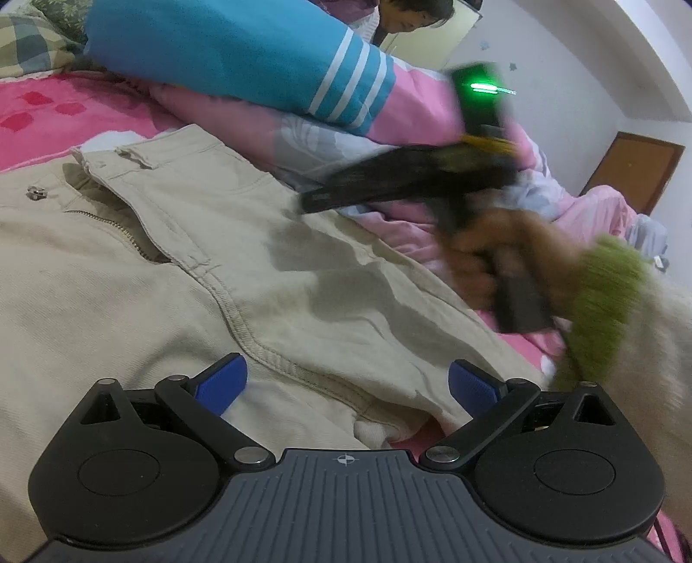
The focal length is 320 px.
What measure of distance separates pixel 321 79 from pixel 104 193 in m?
0.233

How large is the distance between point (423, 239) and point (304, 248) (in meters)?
0.153

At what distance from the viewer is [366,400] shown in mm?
167

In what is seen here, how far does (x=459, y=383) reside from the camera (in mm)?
124

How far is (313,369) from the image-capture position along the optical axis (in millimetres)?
159

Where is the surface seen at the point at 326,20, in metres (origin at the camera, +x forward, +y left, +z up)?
(0.287, 0.024, 0.309)

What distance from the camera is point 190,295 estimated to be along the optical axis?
0.148m

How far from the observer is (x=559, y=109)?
6.081ft

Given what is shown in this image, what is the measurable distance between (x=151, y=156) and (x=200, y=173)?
0.047 m

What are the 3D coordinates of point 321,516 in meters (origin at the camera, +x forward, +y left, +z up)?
(0.045, 0.004, -0.039)

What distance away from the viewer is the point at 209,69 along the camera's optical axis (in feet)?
0.877

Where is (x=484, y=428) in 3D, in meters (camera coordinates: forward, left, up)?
(0.069, -0.034, -0.035)

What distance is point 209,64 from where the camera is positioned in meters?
0.264

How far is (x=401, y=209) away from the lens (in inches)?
13.64

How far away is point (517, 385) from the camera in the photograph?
90mm

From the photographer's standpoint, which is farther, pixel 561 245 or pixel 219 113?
pixel 219 113

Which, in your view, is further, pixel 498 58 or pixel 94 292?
pixel 498 58

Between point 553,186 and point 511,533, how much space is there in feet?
1.801

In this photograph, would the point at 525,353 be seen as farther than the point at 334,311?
Yes

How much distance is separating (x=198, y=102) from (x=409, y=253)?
29.7 cm

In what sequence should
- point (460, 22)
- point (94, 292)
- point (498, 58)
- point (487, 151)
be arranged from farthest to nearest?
point (498, 58) > point (460, 22) > point (487, 151) > point (94, 292)

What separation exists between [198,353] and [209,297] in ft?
0.098

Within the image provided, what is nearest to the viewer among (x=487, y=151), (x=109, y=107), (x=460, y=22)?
(x=487, y=151)
